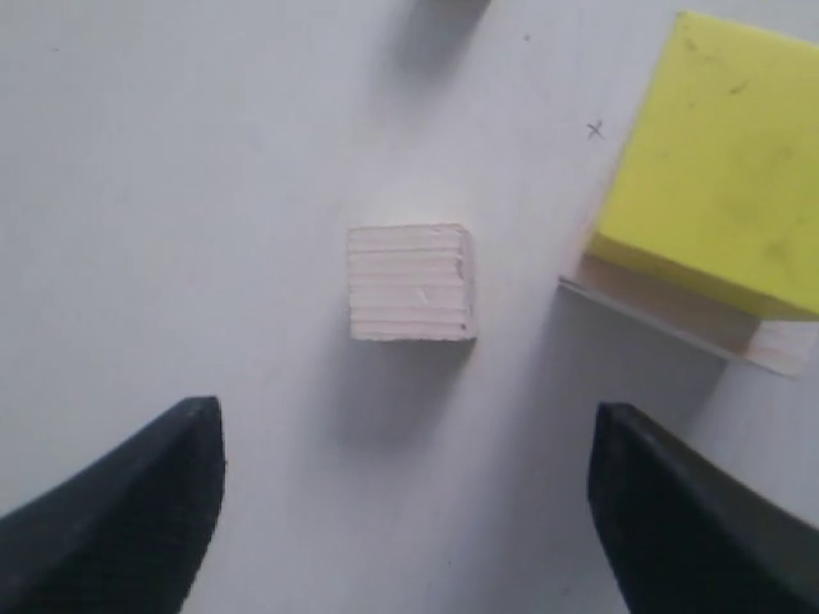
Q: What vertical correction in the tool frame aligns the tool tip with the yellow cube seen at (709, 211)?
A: Nudge it 0.033 m up.
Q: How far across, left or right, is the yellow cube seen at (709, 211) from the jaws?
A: It comes to 0.072 m right.
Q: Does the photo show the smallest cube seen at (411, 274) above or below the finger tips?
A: The smallest cube seen at (411, 274) appears above the finger tips in the photo.
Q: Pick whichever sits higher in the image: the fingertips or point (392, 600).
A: In the image, the fingertips appear higher than point (392, 600).
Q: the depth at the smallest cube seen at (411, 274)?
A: Around 0.262 m.
